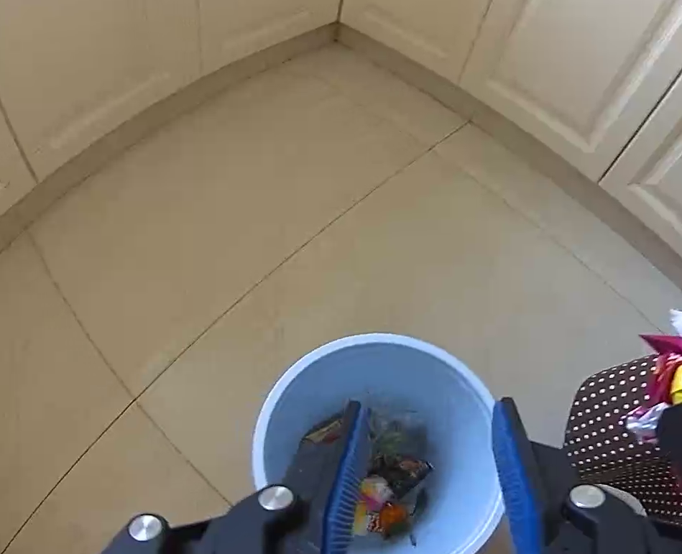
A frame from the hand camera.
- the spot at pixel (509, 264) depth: 82cm
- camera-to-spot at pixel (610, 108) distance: 72cm
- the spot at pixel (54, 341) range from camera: 66cm
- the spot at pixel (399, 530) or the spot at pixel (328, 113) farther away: the spot at pixel (328, 113)
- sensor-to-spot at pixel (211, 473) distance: 58cm
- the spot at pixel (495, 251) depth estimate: 83cm
